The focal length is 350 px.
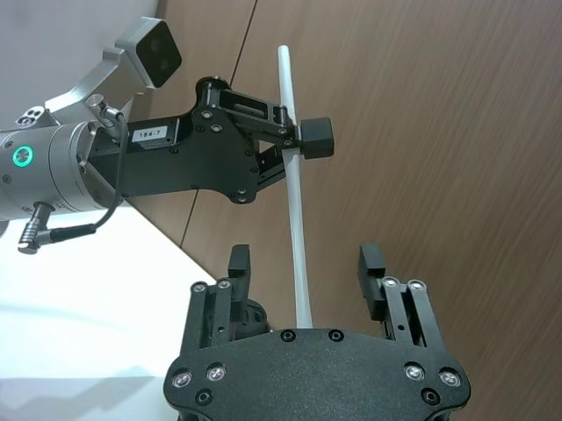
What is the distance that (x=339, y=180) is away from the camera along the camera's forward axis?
50.3 centimetres

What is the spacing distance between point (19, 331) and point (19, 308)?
4.7 centimetres

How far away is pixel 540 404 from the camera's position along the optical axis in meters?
0.339

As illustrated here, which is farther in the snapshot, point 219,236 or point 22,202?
point 219,236

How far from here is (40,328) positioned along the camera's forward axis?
41.3 cm

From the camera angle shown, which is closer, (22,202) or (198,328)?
(198,328)

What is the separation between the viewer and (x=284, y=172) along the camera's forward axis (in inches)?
9.22

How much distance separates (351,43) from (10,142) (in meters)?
0.451

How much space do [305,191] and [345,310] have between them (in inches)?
7.34

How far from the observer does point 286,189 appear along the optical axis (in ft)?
1.853

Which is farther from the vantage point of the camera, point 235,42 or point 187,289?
point 235,42

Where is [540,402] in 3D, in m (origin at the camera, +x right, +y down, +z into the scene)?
(0.255, 0.190, 0.339)

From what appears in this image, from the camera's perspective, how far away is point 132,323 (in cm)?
48.0

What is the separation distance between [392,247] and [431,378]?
1.138ft

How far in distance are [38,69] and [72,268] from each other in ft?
1.968

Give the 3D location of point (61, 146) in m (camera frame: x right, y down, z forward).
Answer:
(-0.137, -0.039, 0.211)

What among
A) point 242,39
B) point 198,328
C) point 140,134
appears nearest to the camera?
point 198,328

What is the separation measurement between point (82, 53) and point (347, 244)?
88.2 centimetres

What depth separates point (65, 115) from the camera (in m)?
0.256

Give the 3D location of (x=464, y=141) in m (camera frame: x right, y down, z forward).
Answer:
(0.212, -0.080, 0.401)

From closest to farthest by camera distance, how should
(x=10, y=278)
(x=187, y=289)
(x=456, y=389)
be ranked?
(x=456, y=389), (x=10, y=278), (x=187, y=289)

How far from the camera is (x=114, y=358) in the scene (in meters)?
0.406

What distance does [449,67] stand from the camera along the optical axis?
418 millimetres
